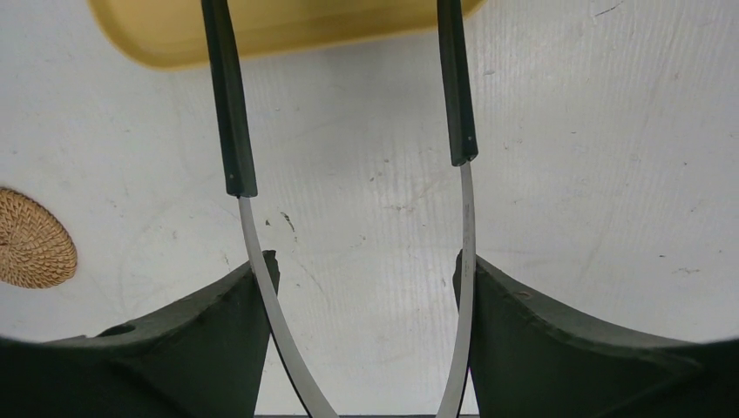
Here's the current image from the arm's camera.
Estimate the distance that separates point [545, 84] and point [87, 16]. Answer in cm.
about 27 cm

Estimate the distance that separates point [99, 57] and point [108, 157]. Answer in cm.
about 7 cm

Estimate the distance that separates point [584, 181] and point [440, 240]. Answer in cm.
about 10 cm

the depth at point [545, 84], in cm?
about 22 cm

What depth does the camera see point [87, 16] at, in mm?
about 219 mm

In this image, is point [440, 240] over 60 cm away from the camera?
no

